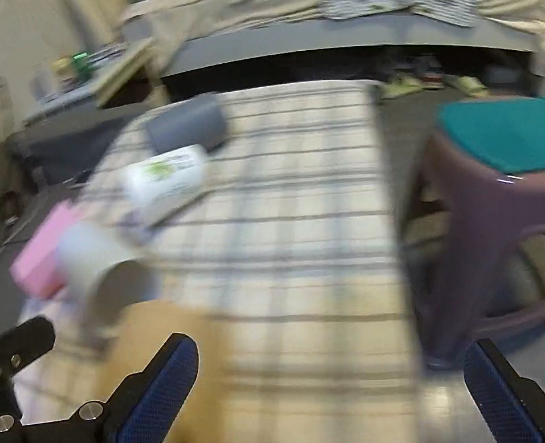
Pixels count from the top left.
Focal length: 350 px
1. Say the depth of the purple stool located at (515, 211). Give it in metres. No need to be exact.
0.38 meters.
2. At what distance from the camera does the spot at (398, 55) appear? Give it in metres. No need to be exact.
1.49 meters.
3. the depth at the spot at (277, 220)? Give it in metres. No need to be exact.
0.33 meters.
4. Could you tell me how far apart the purple stool located at (515, 211) and the spot at (277, 220) really are? Give it in metres. No need to be exact.
0.32 meters.
5. Compared with the spot at (544, 144), is the spot at (363, 77) closer to the camera? Reply YES or NO.
NO.
6. Determine whether the spot at (155, 246) is positioned at a distance of less than 0.14 meters from the camera. Reply YES or NO.
NO.
